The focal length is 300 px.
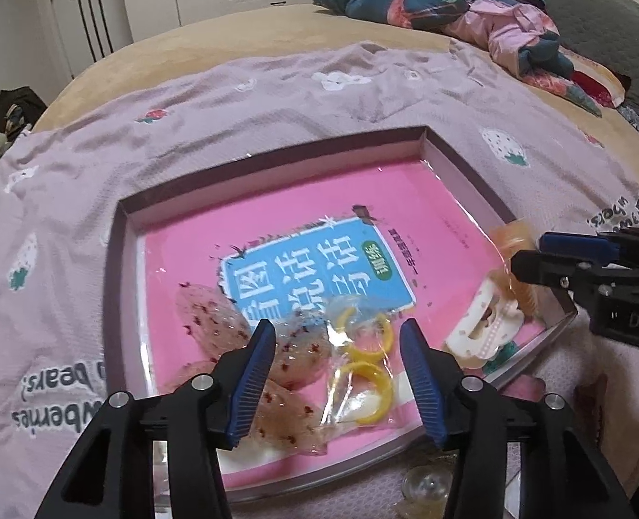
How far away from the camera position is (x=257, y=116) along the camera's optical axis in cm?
30.6

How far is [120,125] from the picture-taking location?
322 millimetres

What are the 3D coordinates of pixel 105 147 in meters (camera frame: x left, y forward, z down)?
(0.295, 0.303, -0.151)

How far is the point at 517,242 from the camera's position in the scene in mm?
155

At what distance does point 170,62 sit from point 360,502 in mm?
879

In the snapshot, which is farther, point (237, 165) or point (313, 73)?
point (313, 73)

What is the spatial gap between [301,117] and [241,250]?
179 millimetres

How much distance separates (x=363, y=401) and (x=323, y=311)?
0.061 meters

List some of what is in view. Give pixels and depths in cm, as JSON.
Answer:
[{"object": "shallow tray", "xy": [121, 248], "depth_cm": 19.6}, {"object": "pink blanket", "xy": [289, 90], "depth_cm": 35.4}, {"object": "pink book", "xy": [384, 209], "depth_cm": 24.5}, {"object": "cream clip card", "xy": [480, 334], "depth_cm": 15.7}]

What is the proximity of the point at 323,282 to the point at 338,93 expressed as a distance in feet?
0.922

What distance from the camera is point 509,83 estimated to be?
1.413 ft

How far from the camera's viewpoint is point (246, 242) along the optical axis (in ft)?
0.740

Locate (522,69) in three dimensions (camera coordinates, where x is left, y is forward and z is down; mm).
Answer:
(-513, 501, -490)

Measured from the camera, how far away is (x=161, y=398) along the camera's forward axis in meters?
0.076

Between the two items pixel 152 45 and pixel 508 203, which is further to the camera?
pixel 152 45

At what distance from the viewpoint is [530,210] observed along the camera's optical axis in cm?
23.7

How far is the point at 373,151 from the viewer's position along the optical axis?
10.44 inches

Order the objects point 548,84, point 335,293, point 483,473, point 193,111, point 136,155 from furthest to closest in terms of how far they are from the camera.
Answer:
point 548,84 > point 193,111 > point 136,155 > point 335,293 > point 483,473
